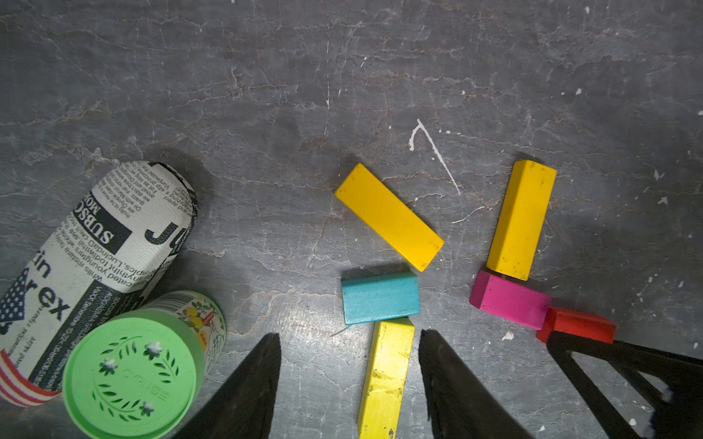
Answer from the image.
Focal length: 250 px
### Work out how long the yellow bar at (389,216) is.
approximately 9.1 centimeters

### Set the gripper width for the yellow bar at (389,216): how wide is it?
approximately 3.0 centimeters

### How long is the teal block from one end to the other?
approximately 6.1 centimeters

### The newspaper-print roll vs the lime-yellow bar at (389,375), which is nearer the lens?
the newspaper-print roll

